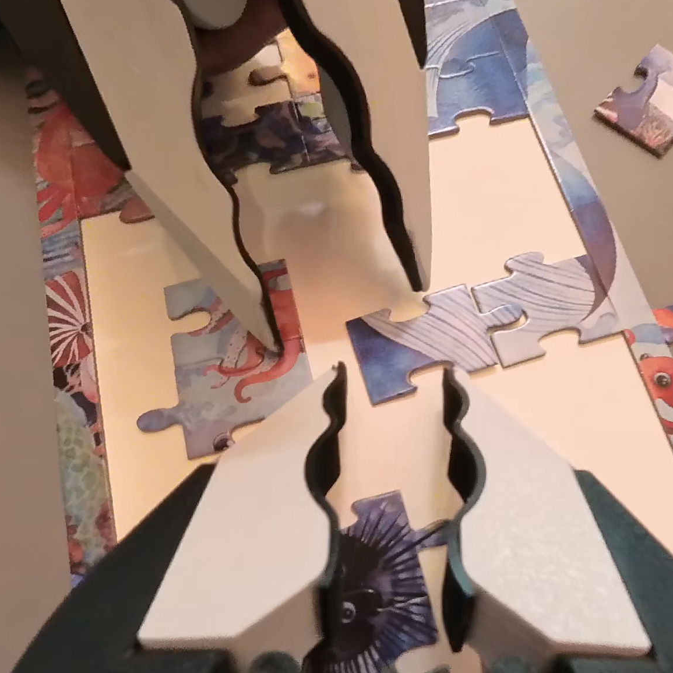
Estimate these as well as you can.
What distance is there between the point at (524, 463) and the point at (321, 303)? Give it in m.
Answer: 0.110
How far away does the point at (321, 303) sit from the point where this was shot? Give it in m.
Answer: 0.182
Which sits in front relative to the camera, the point at (91, 562) or the point at (391, 635)?
Answer: point at (391, 635)
What's the range from the camera to the point at (594, 256)? Give it in m.
Answer: 0.177
What's the 3D distance the point at (391, 635) to the point at (459, 130)? Give it in m.
Answer: 0.196
Compute the depth of the point at (459, 130) in camera coordinates. Give it in m.
Answer: 0.208
Seen from the camera, which is farther off, the point at (524, 463) or the point at (619, 419)?
Answer: point at (619, 419)
distance from the point at (594, 256) to the point at (91, 562)? Give it in m.
Answer: 0.209
